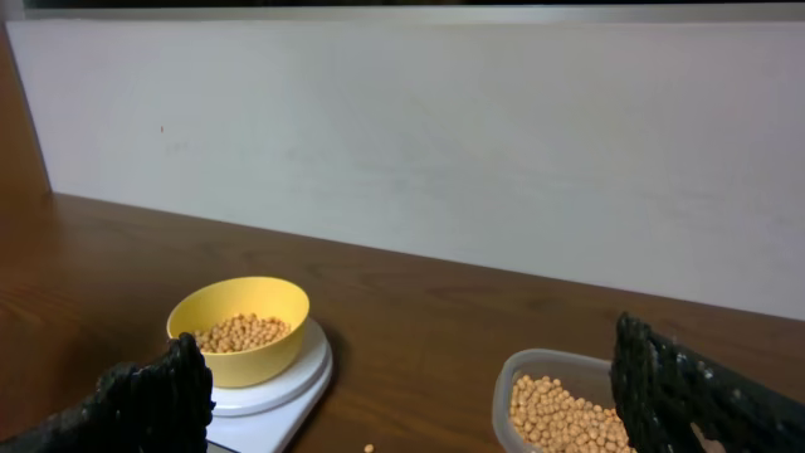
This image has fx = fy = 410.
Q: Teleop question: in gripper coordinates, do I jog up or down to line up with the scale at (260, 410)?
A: down
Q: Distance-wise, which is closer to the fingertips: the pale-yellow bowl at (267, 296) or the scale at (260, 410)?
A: scale
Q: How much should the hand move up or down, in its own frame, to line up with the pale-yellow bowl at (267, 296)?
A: down: 16.4 cm
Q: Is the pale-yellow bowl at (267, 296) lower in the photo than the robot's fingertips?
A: no
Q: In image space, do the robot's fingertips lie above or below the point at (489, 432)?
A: above
